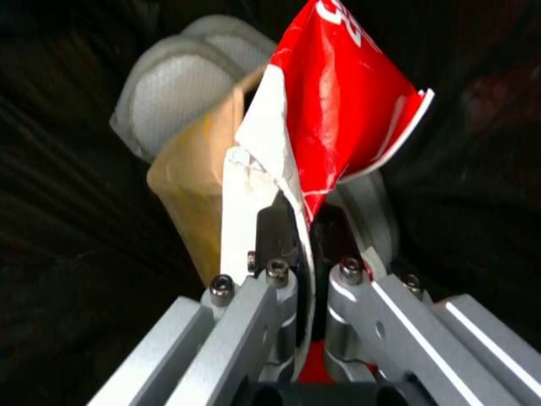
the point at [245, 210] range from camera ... 0.13m.
